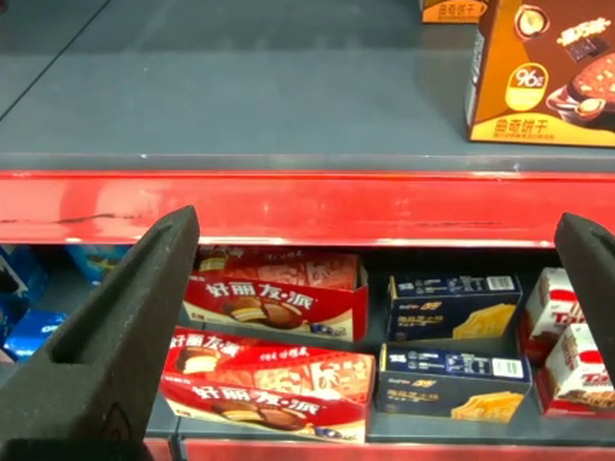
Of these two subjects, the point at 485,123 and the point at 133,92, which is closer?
the point at 485,123

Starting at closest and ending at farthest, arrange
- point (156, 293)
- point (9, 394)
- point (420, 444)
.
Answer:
1. point (9, 394)
2. point (156, 293)
3. point (420, 444)

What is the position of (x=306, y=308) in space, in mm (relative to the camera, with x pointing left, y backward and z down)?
(1, -607, 102)

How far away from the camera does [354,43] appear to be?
1.133ft

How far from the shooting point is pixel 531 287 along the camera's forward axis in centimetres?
58.3

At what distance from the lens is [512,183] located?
9.23 inches

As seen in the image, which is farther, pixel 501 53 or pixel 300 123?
pixel 300 123

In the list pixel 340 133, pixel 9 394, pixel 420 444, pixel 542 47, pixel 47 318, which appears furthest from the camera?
pixel 47 318

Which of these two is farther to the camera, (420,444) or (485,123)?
(420,444)

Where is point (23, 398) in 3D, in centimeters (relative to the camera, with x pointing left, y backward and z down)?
(4.1, -7.1, 2.5)

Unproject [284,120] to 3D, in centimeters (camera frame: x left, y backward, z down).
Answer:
(1.3, -27.7, -6.5)

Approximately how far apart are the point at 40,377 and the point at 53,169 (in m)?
0.227

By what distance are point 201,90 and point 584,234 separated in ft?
0.851

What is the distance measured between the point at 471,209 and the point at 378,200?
0.164ft

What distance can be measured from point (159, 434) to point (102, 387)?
1.789 ft

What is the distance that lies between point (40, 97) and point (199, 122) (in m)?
0.114

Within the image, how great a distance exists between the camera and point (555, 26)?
20.1 cm

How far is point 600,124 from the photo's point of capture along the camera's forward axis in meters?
0.226

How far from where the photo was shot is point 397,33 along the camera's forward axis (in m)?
0.354

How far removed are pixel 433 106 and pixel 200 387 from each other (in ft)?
1.281

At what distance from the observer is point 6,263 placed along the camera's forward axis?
61.0 cm

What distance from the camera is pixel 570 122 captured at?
228mm

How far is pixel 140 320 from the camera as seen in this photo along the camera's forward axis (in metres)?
0.089
